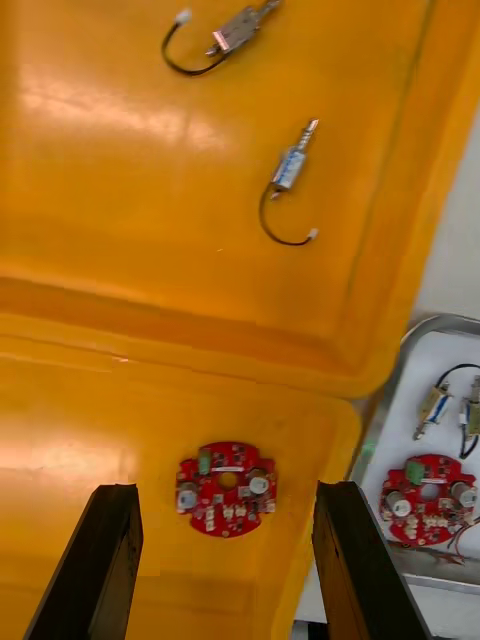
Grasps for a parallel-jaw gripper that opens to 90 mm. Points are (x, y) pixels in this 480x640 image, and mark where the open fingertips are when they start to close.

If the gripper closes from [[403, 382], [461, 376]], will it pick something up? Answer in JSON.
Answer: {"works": false, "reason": "slips"}

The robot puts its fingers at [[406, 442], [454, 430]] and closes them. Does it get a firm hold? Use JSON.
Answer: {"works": false, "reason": "slips"}

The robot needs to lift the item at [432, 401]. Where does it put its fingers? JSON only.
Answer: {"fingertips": [[409, 406], [446, 413]]}

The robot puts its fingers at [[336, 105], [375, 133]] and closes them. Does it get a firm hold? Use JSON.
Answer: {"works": false, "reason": "misses"}

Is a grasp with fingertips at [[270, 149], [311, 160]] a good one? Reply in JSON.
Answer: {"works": true}

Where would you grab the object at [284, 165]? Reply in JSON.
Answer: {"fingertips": [[271, 146], [312, 171]]}

